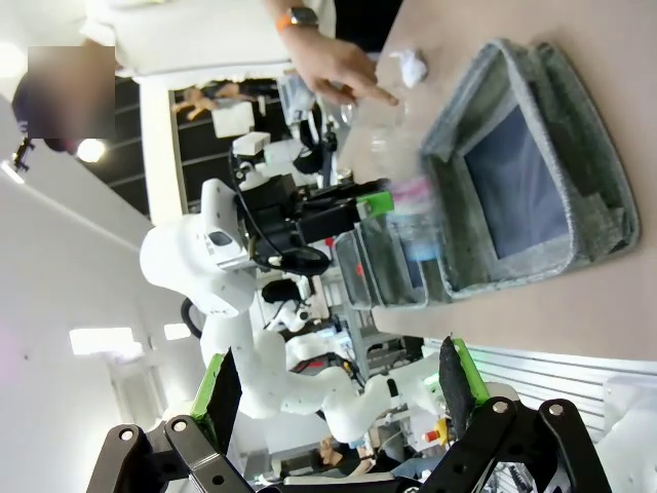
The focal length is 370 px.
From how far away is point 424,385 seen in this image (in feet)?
3.431

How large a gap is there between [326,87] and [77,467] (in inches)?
95.72

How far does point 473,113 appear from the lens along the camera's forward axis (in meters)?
0.410

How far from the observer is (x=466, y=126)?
44.2cm

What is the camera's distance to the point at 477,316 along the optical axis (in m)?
0.590

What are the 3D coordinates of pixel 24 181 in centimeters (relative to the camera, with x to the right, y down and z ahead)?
(-208.3, -50.9, 194.4)

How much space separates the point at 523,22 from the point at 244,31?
0.549 metres

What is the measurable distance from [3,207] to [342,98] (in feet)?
7.632

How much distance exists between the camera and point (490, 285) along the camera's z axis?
39.2 centimetres

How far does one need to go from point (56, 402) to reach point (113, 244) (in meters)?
1.945

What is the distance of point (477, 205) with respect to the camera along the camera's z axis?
507mm

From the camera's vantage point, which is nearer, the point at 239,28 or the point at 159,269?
the point at 159,269

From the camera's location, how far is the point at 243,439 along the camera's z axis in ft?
18.694

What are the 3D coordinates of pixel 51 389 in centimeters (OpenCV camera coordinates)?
(-165.6, 81.0, 172.4)

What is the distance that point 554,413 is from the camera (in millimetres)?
84

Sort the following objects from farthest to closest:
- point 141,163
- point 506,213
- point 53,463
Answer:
1. point 141,163
2. point 53,463
3. point 506,213

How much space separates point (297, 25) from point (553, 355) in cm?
69.4

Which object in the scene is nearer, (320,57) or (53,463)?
(320,57)

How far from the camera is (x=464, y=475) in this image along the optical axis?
0.232ft

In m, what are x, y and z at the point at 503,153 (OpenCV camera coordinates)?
(0.218, -0.126, 0.418)

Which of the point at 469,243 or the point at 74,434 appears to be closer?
the point at 469,243

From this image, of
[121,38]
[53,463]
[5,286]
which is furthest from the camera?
[5,286]

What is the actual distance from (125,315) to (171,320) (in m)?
1.450
